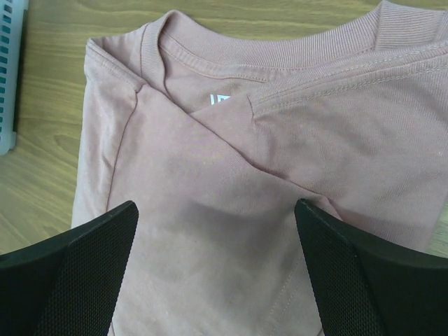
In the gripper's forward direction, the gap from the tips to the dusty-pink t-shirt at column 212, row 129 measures 5.5 cm.
